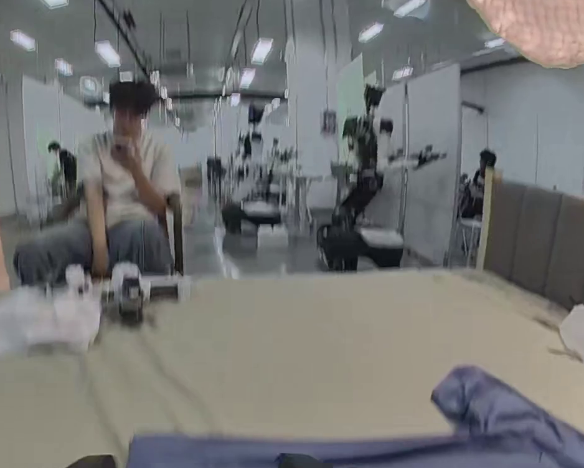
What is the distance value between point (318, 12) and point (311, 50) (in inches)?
31.52

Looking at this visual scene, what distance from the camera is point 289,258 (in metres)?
3.300

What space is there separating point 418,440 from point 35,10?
7948 mm

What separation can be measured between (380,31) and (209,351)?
864.6cm

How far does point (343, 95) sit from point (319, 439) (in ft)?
15.372

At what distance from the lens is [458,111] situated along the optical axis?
273.1 centimetres

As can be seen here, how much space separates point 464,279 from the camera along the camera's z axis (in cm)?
117.8

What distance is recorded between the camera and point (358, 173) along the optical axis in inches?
117.01

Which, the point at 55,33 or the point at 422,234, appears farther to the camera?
the point at 55,33

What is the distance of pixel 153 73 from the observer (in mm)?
6888

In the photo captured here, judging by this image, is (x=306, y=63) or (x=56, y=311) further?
(x=306, y=63)

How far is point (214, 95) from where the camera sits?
746.0cm

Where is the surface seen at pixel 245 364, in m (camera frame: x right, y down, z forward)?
(-0.074, 0.222, 0.570)

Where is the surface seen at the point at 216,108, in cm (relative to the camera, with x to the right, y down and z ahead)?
(-153.3, -282.6, 752.9)

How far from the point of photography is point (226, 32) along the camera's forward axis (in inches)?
284.25

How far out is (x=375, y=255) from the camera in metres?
2.845

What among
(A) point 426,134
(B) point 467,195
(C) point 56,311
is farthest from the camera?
(B) point 467,195

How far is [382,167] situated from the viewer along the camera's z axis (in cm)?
280.6

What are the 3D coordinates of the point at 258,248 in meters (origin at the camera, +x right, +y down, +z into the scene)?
(-0.350, 0.147, 3.683)

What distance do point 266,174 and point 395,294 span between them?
3.478 m

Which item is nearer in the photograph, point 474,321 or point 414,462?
point 414,462

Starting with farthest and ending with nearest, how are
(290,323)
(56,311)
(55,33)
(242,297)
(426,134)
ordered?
(55,33), (426,134), (242,297), (290,323), (56,311)

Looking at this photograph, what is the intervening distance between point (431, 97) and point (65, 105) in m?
6.846
